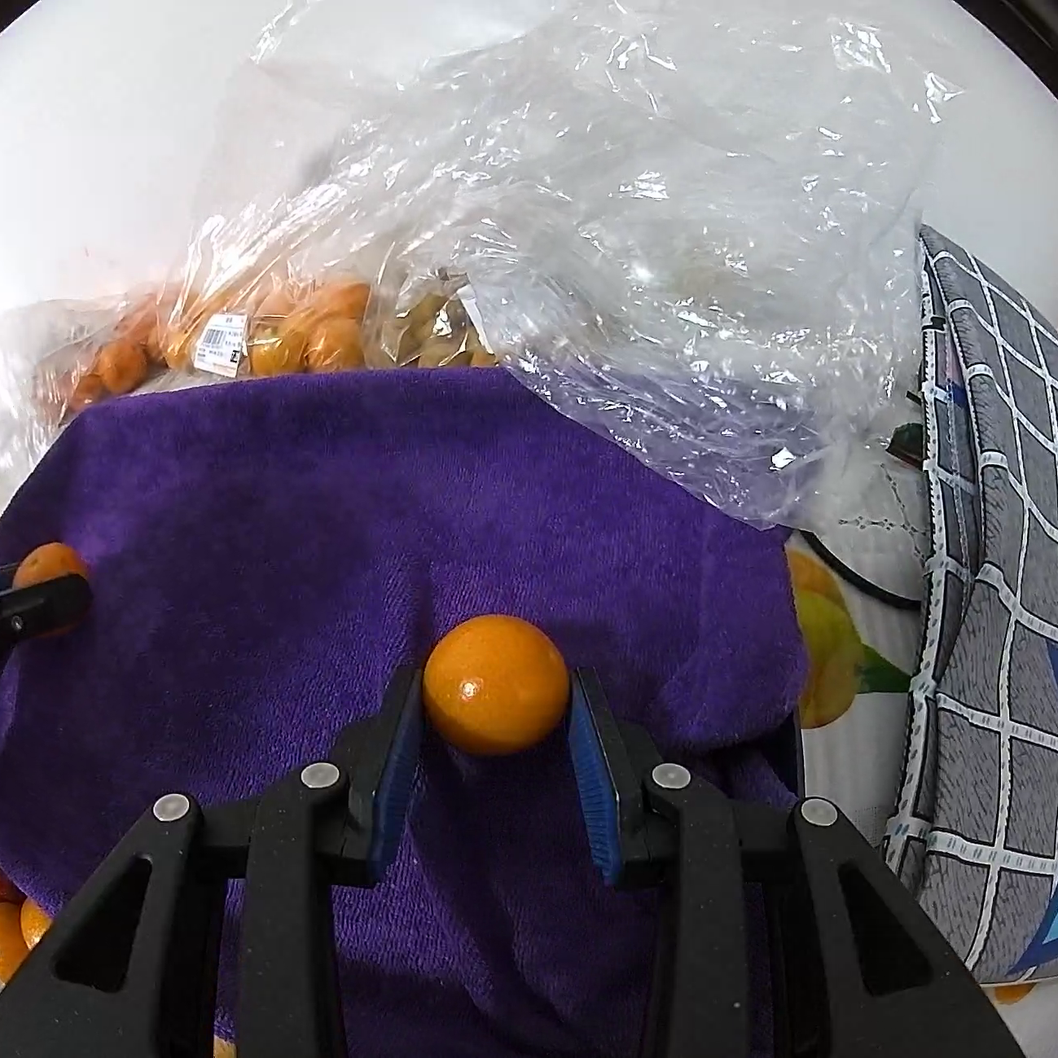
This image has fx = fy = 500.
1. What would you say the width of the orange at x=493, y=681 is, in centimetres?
Approximately 3.2 cm
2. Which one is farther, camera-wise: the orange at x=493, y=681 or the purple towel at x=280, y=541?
The purple towel
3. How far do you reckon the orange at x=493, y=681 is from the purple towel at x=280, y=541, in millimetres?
Approximately 110 mm
